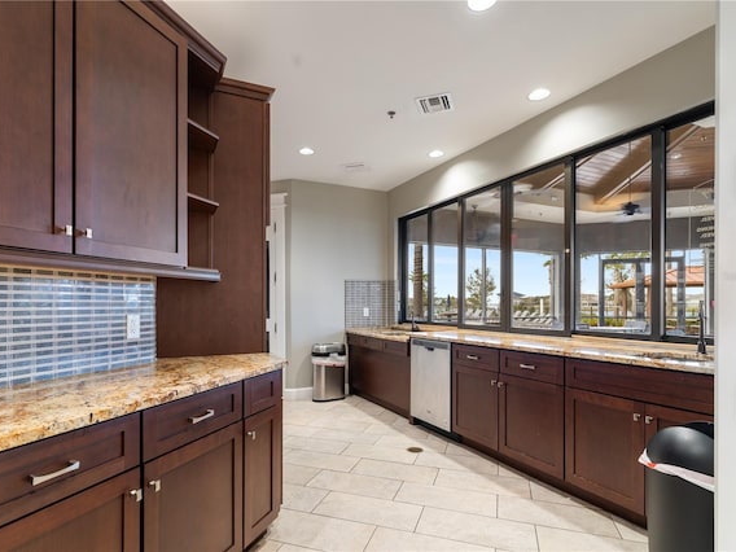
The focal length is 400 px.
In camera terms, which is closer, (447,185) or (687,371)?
(687,371)

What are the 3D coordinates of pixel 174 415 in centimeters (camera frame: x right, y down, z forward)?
(-70, 50, 141)

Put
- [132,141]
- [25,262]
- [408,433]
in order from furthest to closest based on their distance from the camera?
[408,433] > [132,141] > [25,262]

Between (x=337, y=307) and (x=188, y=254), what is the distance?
3.09m

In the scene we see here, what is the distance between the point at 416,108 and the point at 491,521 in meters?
2.86

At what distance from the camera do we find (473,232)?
4.35m

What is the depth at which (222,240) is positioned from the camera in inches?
91.5

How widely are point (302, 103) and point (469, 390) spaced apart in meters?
2.65

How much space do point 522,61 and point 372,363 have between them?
3.37 metres

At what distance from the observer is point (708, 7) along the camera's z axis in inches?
81.4

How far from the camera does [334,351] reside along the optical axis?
4929 mm

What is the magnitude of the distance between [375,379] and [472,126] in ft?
9.48

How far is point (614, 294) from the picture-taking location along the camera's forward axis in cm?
296

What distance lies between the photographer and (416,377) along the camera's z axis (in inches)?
155

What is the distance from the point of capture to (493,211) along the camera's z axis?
4.08 metres

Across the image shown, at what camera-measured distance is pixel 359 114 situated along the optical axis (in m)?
3.28

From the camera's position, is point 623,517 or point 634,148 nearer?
point 623,517

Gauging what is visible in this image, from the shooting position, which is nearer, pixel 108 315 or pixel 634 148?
pixel 108 315

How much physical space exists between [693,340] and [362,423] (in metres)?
2.79

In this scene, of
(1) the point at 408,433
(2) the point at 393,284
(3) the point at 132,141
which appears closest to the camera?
(3) the point at 132,141

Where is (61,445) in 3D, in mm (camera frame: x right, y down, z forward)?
(-816, 450, 1033)

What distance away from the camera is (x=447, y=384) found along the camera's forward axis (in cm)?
354

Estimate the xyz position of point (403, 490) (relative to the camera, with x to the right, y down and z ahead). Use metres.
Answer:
(0.23, 1.41, 2.64)
